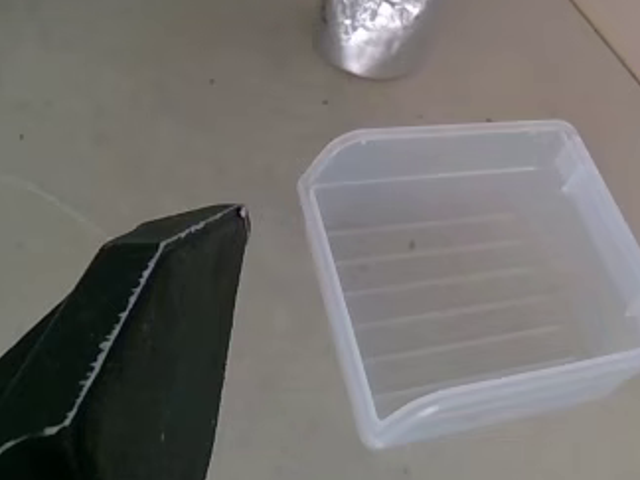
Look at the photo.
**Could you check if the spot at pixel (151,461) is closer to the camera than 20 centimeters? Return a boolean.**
True

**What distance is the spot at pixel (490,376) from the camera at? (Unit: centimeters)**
27.6 centimeters

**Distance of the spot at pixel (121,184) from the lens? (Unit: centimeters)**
30.0 centimeters

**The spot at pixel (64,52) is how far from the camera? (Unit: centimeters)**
33.2 centimeters

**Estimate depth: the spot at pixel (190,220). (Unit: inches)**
3.7 inches

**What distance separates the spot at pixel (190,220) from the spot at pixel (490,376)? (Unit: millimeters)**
203 millimeters

